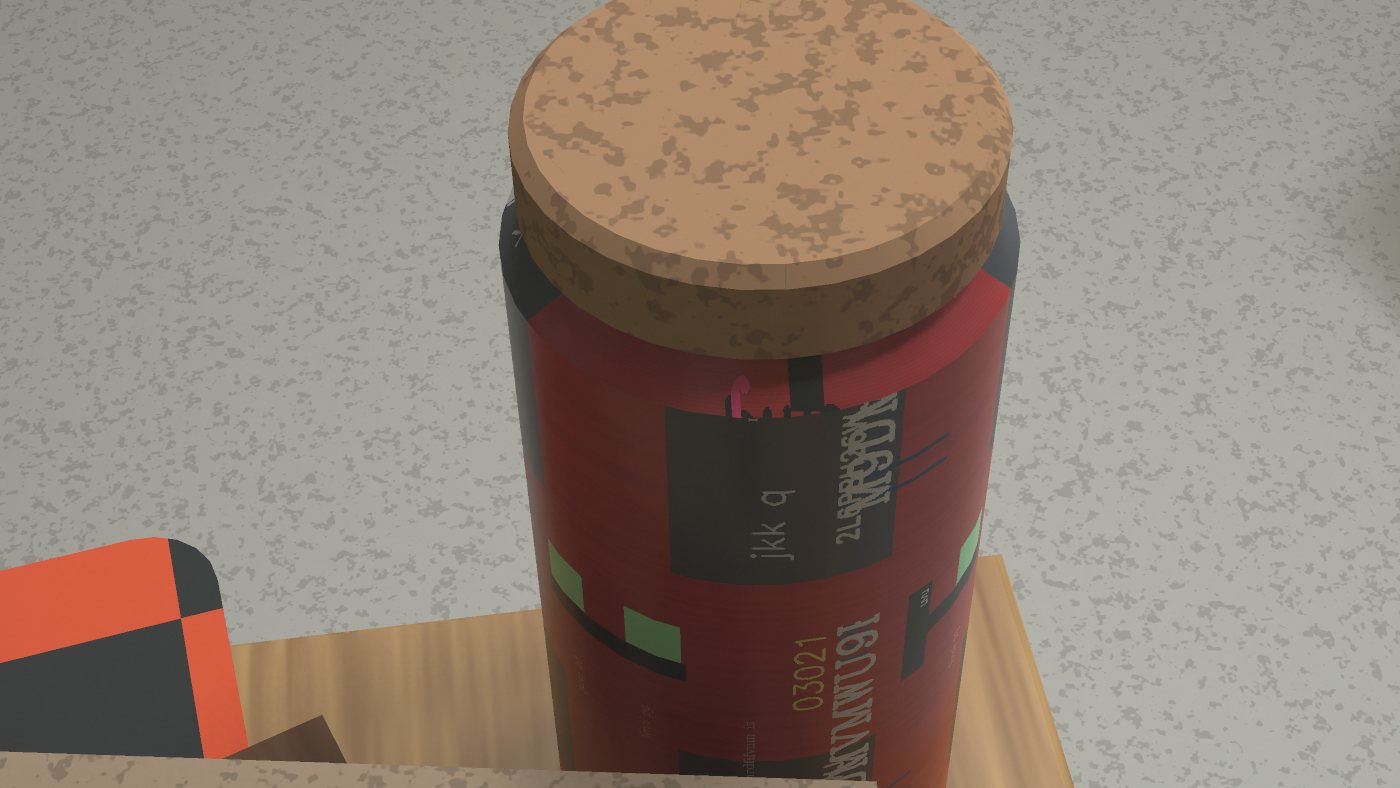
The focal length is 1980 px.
* **the surface at (696, 518) distance from viewpoint:** 25 centimetres
* **distance camera to the jar at pixel (758, 379):** 23 centimetres
* **straight-line distance the surface at (870, 97) to the jar at pixel (758, 379):** 4 centimetres
* **depth of the surface at (667, 728):** 28 centimetres
* **range to the surface at (570, 320):** 24 centimetres
* **depth reading for the surface at (870, 97):** 24 centimetres
* **camera range to the surface at (1142, 697):** 125 centimetres
